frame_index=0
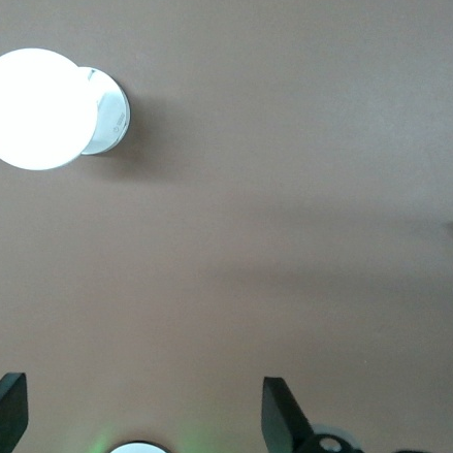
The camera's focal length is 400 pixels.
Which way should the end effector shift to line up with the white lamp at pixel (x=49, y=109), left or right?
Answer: Left.
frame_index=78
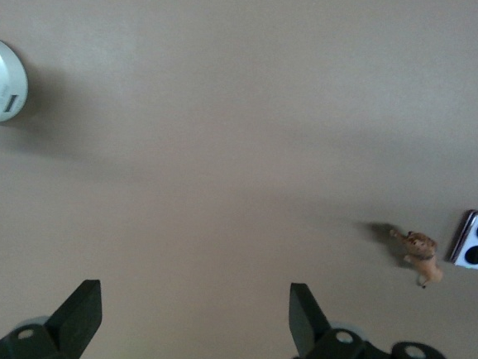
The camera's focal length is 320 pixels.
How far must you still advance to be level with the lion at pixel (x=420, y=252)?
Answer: 23.6 cm.
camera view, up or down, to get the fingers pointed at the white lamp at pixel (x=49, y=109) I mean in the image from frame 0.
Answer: Up.
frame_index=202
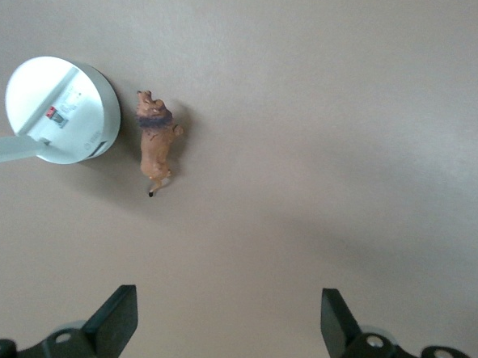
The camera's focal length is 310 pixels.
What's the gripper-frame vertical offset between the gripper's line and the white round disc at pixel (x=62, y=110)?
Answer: Up: 13.2 cm.
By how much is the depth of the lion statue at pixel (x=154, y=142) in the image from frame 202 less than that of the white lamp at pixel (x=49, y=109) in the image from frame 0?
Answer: 6.0 cm.
